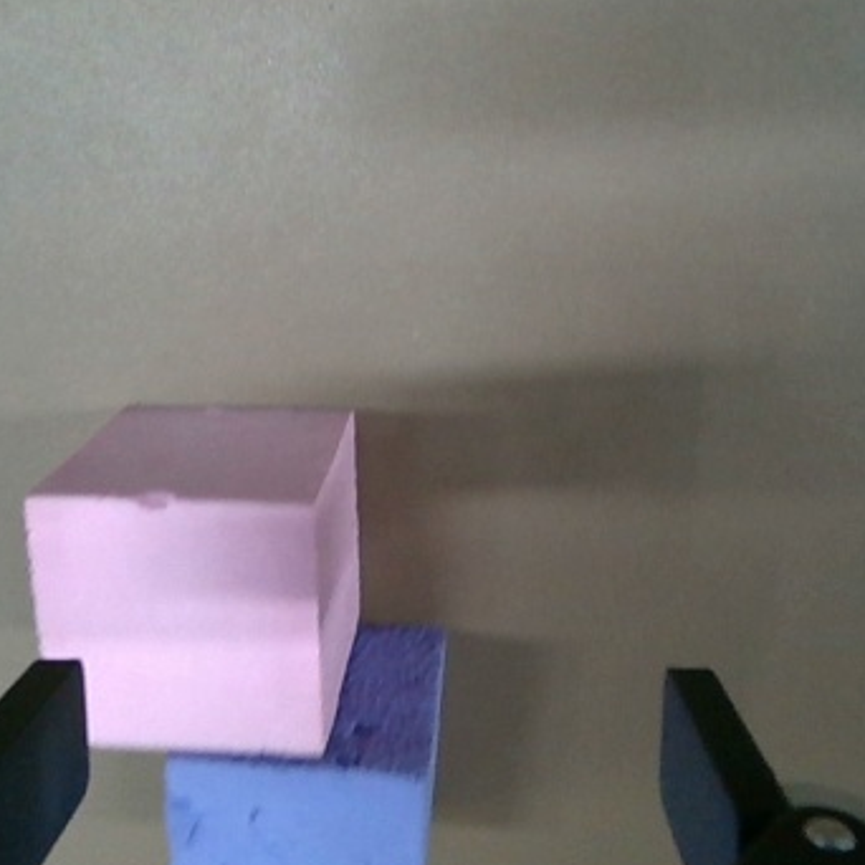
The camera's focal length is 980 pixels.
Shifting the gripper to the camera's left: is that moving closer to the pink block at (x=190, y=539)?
yes
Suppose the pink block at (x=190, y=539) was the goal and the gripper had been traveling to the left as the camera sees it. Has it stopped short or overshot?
stopped short
